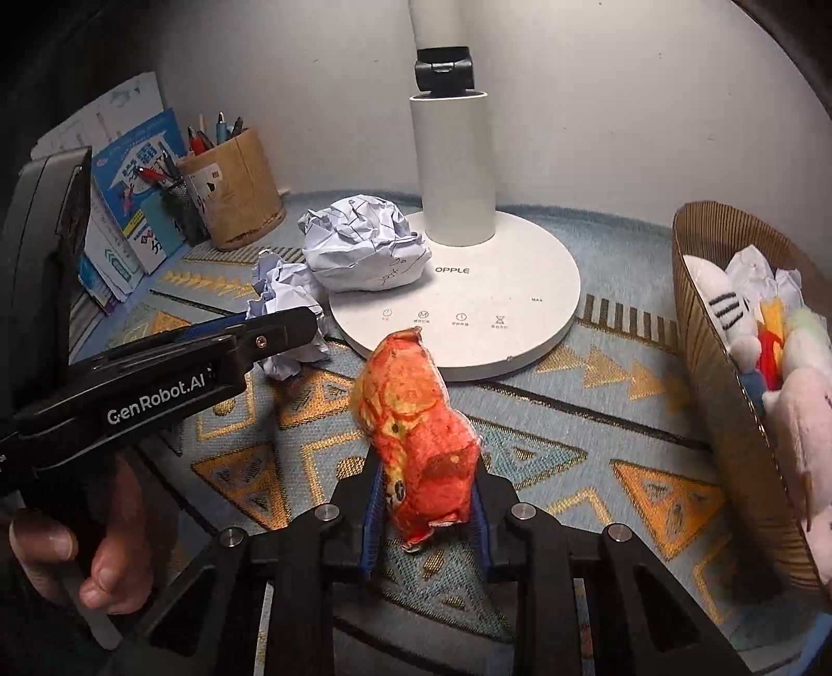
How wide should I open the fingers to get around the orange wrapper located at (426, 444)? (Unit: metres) 0.032 m
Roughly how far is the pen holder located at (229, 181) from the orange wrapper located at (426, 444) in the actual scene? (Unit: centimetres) 30.8 cm
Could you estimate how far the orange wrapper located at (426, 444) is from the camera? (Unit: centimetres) 10.0 cm
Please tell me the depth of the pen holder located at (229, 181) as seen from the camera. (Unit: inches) 9.1 in
